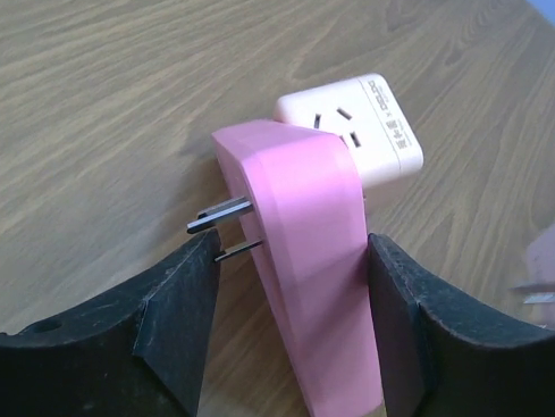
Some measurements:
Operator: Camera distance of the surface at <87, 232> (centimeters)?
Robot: around 20.3 centimeters
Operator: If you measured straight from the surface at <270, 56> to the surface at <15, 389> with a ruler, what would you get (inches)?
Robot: around 11.1 inches
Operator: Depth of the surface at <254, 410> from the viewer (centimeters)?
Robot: around 19.6 centimeters
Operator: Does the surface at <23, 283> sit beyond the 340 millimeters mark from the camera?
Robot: no
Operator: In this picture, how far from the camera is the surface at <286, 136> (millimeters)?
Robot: around 142 millimeters
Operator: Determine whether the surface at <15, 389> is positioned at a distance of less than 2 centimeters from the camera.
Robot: no
